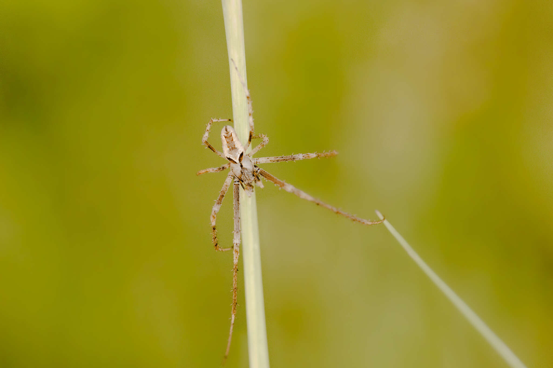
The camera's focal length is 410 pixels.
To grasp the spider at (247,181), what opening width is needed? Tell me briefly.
Around 1.8 centimeters, I'd say.
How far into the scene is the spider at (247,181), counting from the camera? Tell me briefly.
Roughly 3.7 centimeters from the viewpoint.
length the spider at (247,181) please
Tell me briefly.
Probably 2.7 centimeters.
